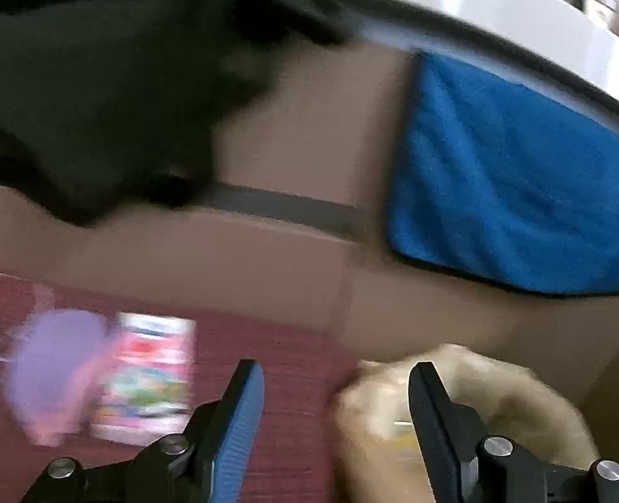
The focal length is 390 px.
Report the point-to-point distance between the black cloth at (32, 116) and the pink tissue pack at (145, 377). ~19.2 centimetres.
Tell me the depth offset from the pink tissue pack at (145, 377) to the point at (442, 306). ~11.3 centimetres.
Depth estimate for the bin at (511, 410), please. ~33.7 centimetres.
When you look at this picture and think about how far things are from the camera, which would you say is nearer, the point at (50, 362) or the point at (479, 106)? The point at (50, 362).
